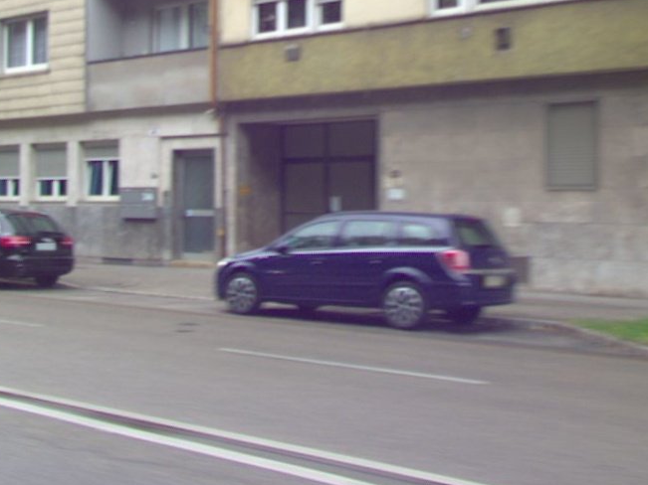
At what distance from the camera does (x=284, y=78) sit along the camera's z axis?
1917 centimetres

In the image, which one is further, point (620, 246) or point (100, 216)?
point (100, 216)

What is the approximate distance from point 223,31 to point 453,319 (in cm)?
1015

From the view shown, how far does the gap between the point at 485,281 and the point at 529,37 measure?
5.42 meters

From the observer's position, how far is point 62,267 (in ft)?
59.4

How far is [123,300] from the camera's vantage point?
19132mm

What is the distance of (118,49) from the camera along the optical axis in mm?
23428

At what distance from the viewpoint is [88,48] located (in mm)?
22672

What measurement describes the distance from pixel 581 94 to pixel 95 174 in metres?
12.0

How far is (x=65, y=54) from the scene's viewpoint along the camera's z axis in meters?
23.1

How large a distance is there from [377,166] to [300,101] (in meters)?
2.13

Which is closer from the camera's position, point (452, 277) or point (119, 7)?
point (452, 277)

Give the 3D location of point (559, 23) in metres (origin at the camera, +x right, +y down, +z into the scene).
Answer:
(3.73, -3.40, 15.74)

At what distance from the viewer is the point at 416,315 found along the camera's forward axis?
1237 centimetres

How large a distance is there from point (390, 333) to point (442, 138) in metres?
5.77

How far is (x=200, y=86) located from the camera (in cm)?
2056

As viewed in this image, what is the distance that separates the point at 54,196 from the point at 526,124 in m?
12.5

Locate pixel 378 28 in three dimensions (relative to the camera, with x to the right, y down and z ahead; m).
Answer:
(0.99, -3.78, 17.87)

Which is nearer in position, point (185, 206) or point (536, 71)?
point (536, 71)

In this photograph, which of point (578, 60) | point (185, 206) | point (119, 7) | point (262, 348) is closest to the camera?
point (262, 348)

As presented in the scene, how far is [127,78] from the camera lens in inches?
862

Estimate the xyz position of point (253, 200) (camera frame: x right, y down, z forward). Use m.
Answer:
(-1.52, -0.88, 21.10)

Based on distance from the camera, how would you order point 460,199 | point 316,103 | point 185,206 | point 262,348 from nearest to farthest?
point 262,348
point 460,199
point 316,103
point 185,206
